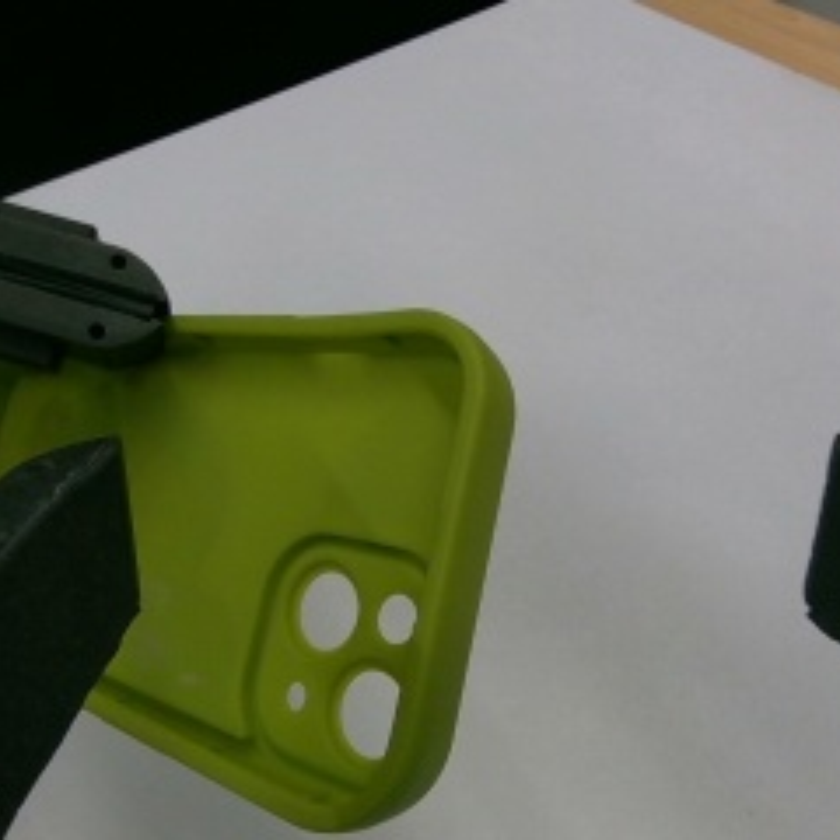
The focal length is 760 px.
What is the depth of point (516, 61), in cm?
48.7
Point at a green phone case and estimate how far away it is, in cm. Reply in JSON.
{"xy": [313, 428], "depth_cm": 13.4}
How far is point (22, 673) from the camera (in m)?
0.069
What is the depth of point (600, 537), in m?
0.261
